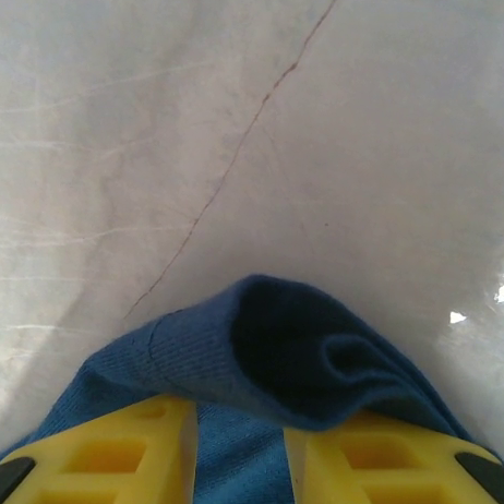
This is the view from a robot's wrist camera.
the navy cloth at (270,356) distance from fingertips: 1 in.
